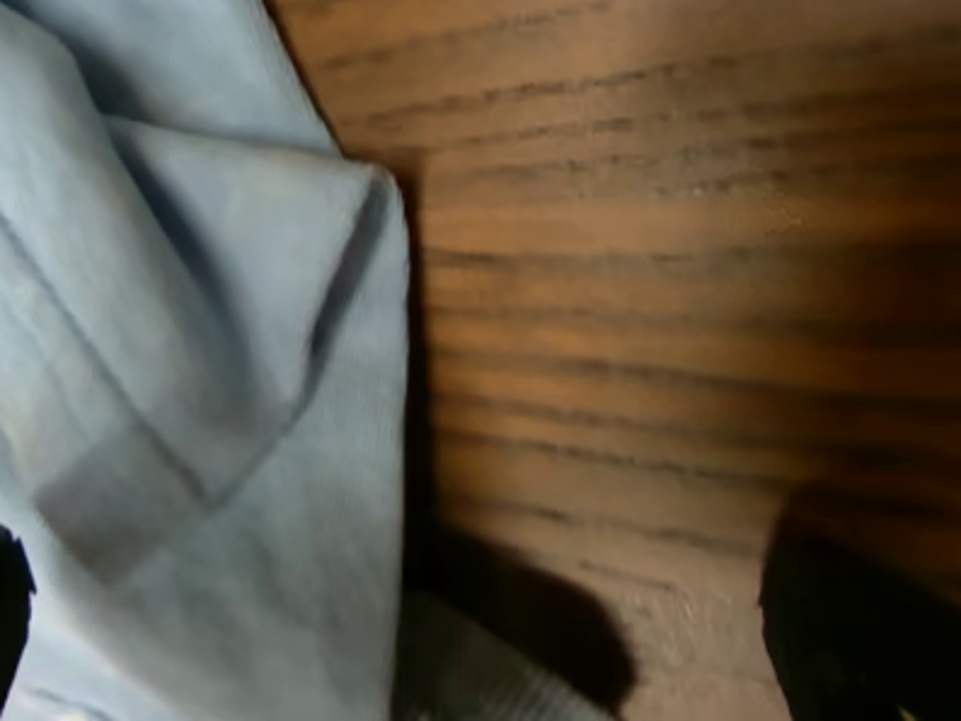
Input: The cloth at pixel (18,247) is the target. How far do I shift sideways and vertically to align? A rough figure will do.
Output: left 47 mm / up 34 mm
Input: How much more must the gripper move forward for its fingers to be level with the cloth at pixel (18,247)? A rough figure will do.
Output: 19 mm
